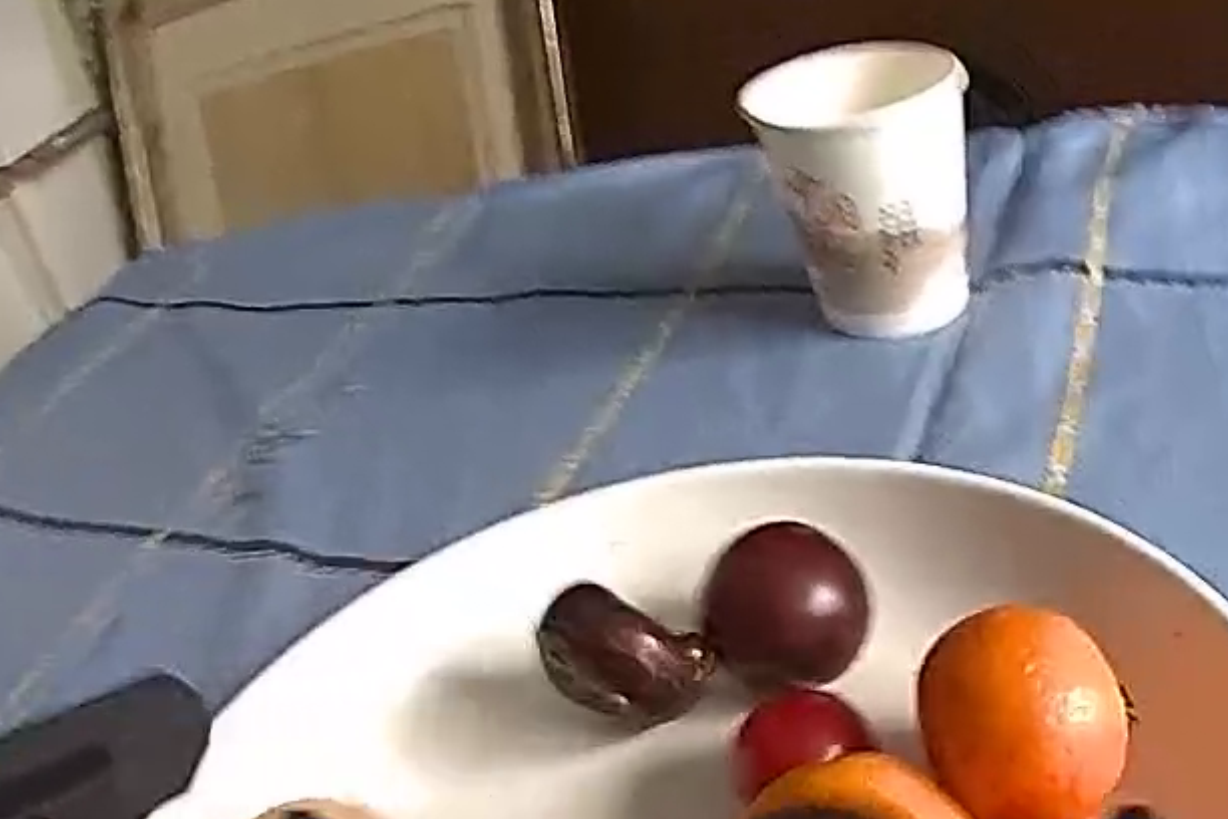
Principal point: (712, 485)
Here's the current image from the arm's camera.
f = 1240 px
in camera coordinates (x right, y down, z forward), what is the position of the white paper cup? use inches.
(1.6, -4.6, 14.6)

